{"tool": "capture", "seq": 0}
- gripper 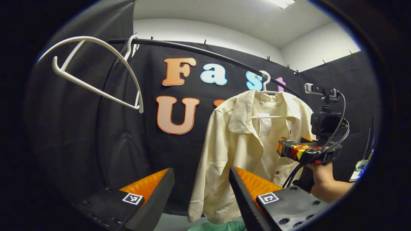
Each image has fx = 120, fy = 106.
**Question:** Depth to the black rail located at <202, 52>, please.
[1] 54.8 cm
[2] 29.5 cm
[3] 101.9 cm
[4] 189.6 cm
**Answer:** [2] 29.5 cm

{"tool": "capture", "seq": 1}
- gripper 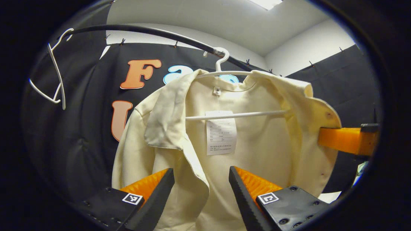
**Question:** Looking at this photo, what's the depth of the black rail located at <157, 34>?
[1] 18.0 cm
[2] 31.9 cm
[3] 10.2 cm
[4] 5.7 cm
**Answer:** [1] 18.0 cm

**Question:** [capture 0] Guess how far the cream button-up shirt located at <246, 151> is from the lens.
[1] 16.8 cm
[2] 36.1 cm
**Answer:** [2] 36.1 cm

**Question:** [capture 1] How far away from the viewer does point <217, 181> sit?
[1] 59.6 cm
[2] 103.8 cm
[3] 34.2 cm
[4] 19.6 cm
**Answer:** [4] 19.6 cm

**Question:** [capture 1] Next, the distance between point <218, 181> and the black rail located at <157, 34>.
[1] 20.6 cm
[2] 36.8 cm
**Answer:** [2] 36.8 cm

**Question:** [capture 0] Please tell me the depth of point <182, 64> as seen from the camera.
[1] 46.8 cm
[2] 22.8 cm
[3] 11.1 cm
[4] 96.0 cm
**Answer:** [4] 96.0 cm

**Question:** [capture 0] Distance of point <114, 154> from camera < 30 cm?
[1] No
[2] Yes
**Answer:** [1] No

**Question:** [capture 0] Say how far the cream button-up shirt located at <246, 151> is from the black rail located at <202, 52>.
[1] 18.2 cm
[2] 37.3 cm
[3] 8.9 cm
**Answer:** [2] 37.3 cm

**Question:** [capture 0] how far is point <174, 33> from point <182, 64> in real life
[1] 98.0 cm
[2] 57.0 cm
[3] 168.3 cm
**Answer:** [1] 98.0 cm

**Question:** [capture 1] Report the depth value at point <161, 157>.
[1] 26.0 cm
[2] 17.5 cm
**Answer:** [2] 17.5 cm

